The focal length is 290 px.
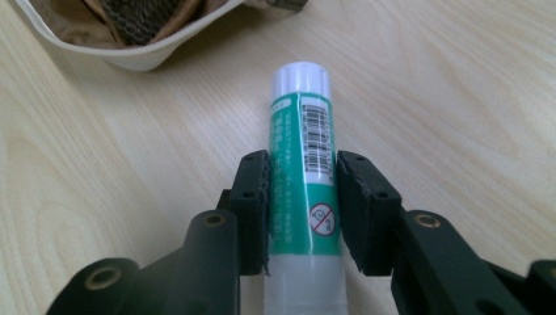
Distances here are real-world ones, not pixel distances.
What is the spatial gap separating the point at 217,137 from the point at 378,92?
79 mm

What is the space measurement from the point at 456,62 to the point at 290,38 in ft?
0.279

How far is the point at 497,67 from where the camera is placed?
0.461 ft

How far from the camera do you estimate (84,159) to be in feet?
0.412

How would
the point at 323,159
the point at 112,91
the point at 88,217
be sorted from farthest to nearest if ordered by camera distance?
the point at 112,91 → the point at 88,217 → the point at 323,159

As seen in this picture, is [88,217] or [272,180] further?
[88,217]

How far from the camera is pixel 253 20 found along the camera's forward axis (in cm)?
15.5

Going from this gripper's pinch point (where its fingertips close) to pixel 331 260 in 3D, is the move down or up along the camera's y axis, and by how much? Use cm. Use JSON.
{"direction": "down", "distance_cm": 2.2}

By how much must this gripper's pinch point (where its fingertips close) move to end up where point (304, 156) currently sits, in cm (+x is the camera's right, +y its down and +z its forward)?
(0.0, -0.7, -2.3)

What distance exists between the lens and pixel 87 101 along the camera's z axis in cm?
13.7

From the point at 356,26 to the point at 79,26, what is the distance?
0.138 metres

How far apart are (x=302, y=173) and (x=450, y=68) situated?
10.7 cm

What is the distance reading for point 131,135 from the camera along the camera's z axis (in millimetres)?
130

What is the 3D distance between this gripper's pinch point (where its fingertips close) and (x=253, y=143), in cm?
2.8

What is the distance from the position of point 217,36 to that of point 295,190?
0.106 meters

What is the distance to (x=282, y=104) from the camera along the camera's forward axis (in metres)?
0.100

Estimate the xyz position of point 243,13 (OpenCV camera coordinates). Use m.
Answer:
(-0.019, -0.079, 0.157)

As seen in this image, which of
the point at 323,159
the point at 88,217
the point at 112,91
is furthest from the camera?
the point at 112,91

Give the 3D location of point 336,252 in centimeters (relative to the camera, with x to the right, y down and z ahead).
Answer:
(1.7, 2.7, 8.1)

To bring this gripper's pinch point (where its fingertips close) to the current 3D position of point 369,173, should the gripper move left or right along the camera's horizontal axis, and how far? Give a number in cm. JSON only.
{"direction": "right", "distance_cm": 1.7}

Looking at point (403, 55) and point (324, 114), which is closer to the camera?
point (324, 114)

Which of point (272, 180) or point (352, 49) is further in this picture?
point (352, 49)

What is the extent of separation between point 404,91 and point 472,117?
1.28 inches

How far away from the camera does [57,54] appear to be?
0.148m

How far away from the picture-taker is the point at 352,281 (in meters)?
0.105

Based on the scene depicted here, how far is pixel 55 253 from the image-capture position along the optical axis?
0.111 meters

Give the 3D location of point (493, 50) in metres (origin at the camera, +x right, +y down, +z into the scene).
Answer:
(0.110, -0.054, 0.144)
